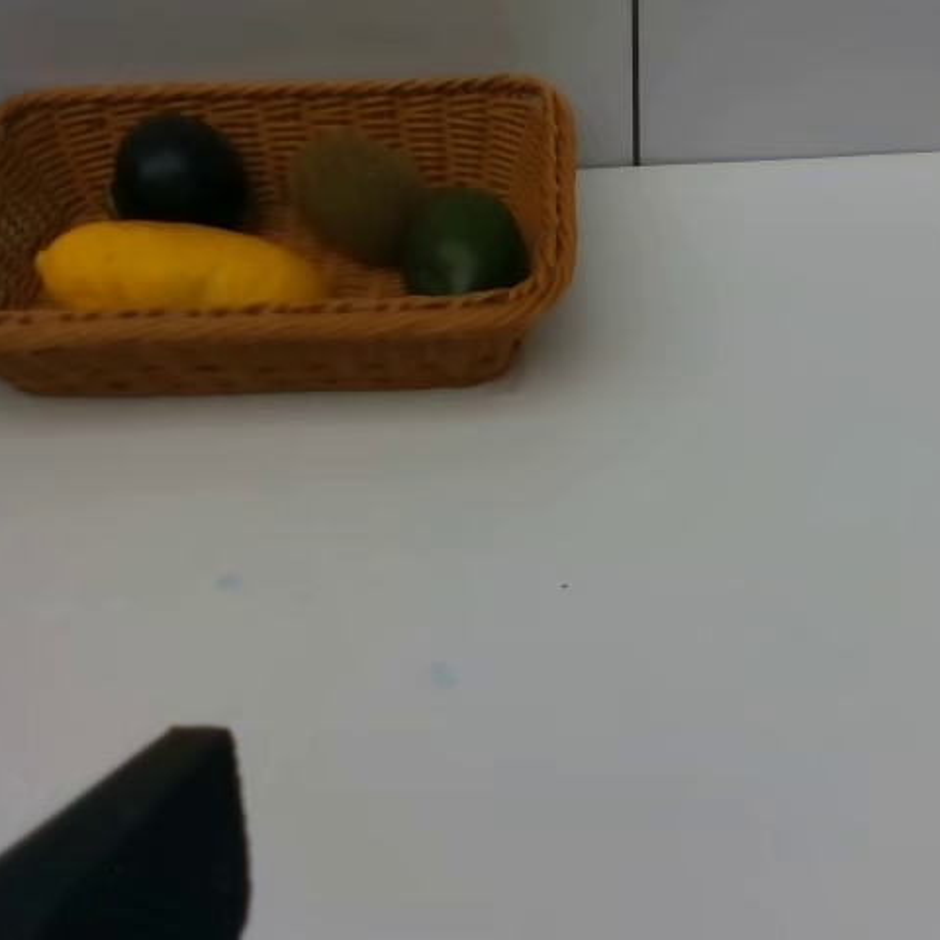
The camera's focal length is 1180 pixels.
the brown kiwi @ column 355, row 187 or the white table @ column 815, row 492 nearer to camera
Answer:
The white table is the nearer one.
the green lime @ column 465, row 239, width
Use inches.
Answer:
2.1 in or so.
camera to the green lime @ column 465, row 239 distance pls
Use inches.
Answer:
I'd estimate 19.6 in.
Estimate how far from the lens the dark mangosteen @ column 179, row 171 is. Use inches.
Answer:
21.6 in.
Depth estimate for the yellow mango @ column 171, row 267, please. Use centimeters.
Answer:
The camera is 48.8 cm from the yellow mango @ column 171, row 267.
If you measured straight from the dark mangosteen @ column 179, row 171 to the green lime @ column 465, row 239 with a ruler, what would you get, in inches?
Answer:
approx 6.0 in
